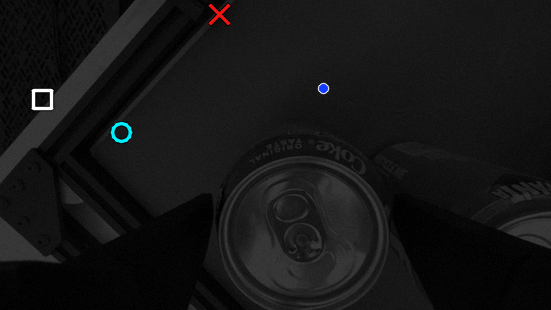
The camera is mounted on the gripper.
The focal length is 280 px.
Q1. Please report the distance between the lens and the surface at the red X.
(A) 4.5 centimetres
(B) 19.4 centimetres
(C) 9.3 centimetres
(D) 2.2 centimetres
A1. (B) 19.4 centimetres

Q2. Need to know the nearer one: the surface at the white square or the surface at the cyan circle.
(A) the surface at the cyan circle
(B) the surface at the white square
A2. (A) the surface at the cyan circle

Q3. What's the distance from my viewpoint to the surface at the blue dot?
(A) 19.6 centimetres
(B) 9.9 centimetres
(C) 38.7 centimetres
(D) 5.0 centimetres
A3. (A) 19.6 centimetres

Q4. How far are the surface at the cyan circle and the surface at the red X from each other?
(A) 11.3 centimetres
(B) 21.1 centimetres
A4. (A) 11.3 centimetres

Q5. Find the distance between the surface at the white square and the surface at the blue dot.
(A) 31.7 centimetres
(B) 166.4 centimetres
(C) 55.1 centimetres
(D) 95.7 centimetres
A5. (C) 55.1 centimetres

